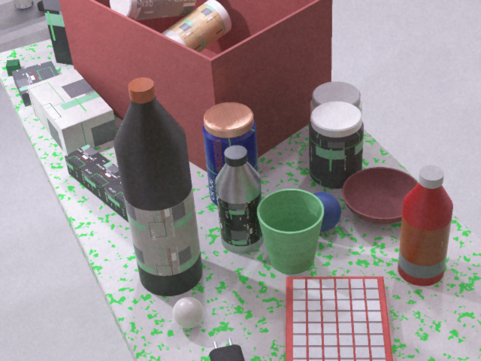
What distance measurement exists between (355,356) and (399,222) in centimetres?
26.4

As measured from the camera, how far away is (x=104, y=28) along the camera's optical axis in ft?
4.39

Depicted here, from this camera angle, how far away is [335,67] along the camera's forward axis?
2789mm

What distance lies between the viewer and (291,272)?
3.748ft

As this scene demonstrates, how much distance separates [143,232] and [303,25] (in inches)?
17.21

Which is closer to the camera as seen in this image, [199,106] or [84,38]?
[199,106]

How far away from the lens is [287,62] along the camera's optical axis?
129.5 cm

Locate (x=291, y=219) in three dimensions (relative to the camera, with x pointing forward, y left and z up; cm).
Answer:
(116.9, -7.1, -5.5)

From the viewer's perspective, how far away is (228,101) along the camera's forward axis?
123.2 cm

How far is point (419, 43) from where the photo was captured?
2875 mm

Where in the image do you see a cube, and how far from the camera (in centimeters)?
[12,66], 157.4 centimeters

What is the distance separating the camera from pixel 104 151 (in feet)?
4.55

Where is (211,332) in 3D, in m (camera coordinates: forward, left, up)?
(1.074, 0.037, -0.196)

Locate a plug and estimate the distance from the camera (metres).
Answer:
[226,353], 1.023 metres

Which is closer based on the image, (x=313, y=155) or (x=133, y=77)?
(x=313, y=155)

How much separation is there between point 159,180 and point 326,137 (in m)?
0.32

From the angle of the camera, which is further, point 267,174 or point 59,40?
point 59,40

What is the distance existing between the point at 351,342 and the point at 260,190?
0.24 meters

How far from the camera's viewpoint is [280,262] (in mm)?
1130
